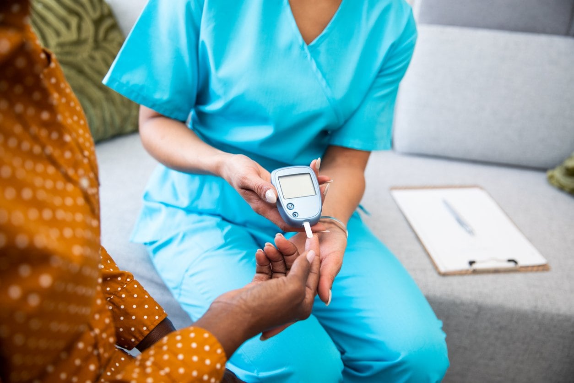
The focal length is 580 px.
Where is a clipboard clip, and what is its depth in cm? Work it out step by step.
Pixel: (493, 264)
Edge pixels: (468, 265), (517, 263)
Apparent size = √((517 - 468)² + (265 - 263)²) = 49 px
Physical size ≈ 9.2 cm
Depth = focal length · physical size / apparent size = 580 · 9.2 / 49 = 108.9 cm
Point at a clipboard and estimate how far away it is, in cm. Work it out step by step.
Pixel: (466, 230)
Edge pixels: (390, 191), (546, 270)
Apparent size = √((546 - 390)² + (270 - 191)²) = 175 px
Physical size ≈ 34.9 cm
Depth = focal length · physical size / apparent size = 580 · 34.9 / 175 = 115.7 cm
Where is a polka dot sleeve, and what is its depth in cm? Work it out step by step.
Pixel: (128, 304)
Edge pixels: (102, 247), (143, 337)
Apparent size = √((143 - 102)² + (337 - 247)²) = 99 px
Physical size ≈ 13.9 cm
Depth = focal length · physical size / apparent size = 580 · 13.9 / 99 = 81.4 cm
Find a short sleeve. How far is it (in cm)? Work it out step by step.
Pixel: (379, 100)
Edge pixels: (355, 148), (414, 20)
Apparent size = √((414 - 355)² + (148 - 20)²) = 141 px
Physical size ≈ 24.6 cm
Depth = focal length · physical size / apparent size = 580 · 24.6 / 141 = 101.2 cm
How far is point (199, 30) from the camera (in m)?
0.948
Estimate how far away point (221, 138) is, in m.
0.989
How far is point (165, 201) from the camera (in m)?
1.022
